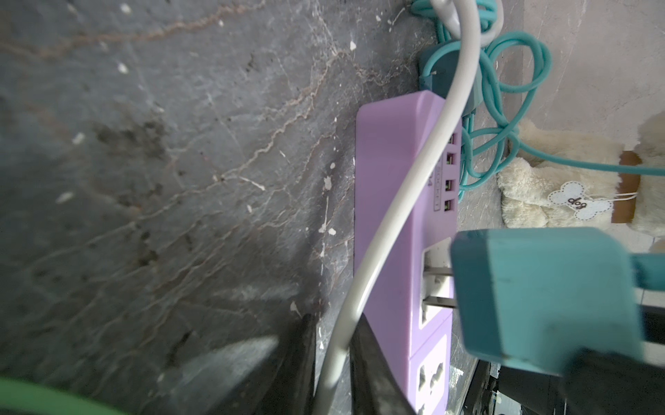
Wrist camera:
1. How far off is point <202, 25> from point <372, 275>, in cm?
8.6
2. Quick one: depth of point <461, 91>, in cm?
8.6
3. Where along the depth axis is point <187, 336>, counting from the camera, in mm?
66
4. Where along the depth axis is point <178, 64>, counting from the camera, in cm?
6.0
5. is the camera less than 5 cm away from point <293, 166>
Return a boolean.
False
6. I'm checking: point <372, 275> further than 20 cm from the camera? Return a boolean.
False
